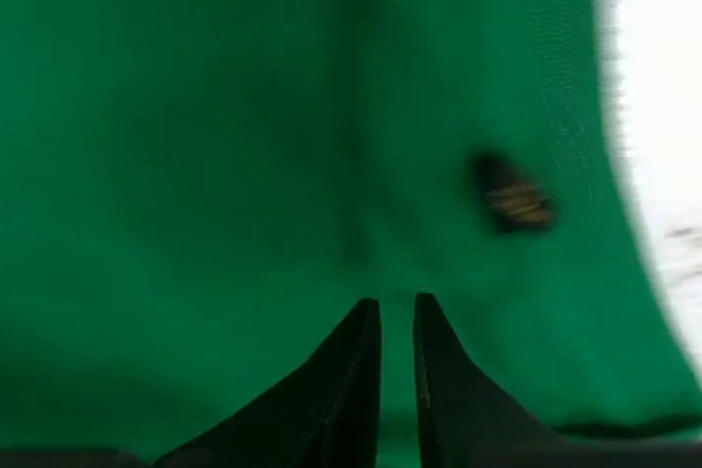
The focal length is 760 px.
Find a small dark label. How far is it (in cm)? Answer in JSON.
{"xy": [514, 196], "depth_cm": 14.3}
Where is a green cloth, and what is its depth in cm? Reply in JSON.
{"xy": [94, 37], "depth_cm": 12.4}
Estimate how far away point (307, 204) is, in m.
0.14
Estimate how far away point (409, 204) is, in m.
0.14
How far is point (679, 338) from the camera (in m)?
0.17
